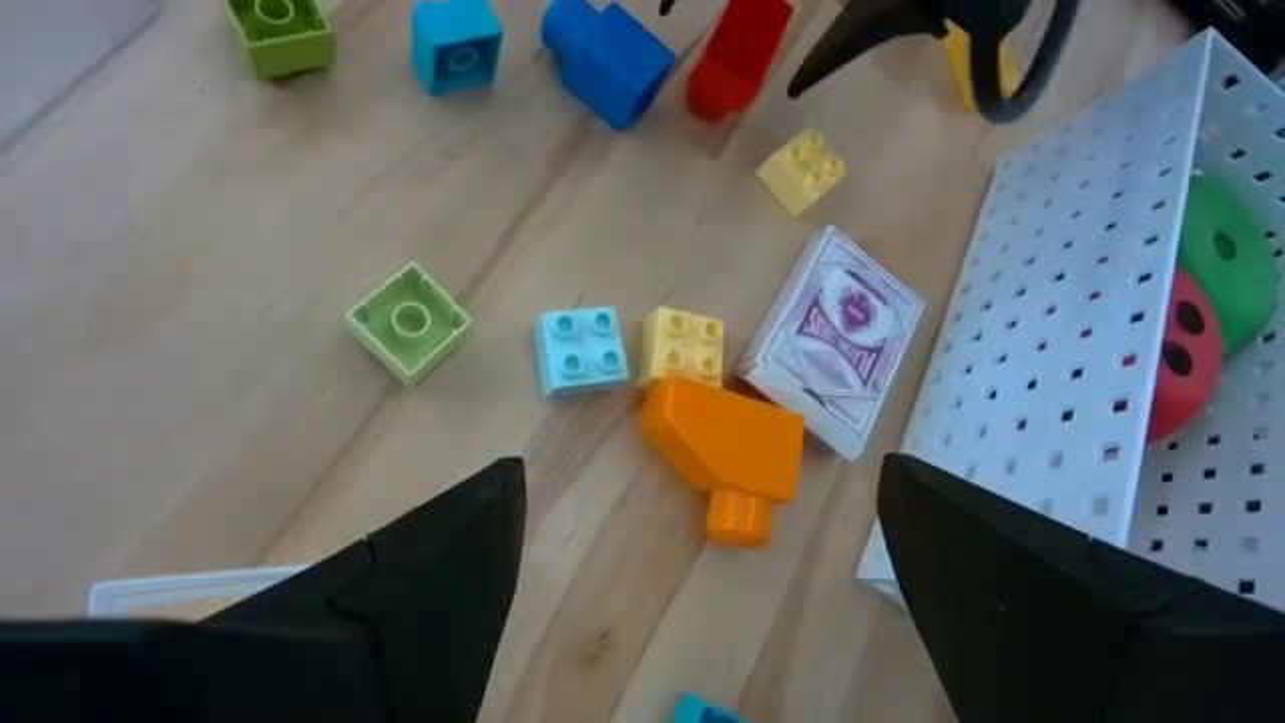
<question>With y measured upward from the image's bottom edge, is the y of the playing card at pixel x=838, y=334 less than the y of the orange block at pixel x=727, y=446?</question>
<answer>no</answer>
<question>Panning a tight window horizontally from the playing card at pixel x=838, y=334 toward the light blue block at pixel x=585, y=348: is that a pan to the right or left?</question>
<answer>left</answer>
